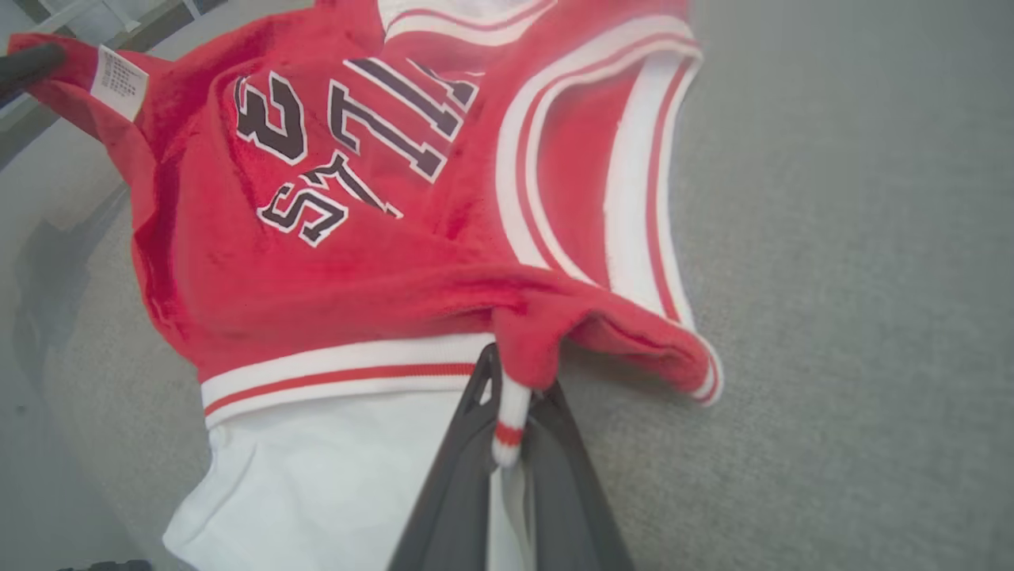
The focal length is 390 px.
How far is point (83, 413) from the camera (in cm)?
17.7
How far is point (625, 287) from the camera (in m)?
0.127
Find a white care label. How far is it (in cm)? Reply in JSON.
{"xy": [117, 88], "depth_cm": 21.0}
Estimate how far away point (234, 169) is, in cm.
19.3
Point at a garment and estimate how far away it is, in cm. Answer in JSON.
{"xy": [392, 159], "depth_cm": 16.6}
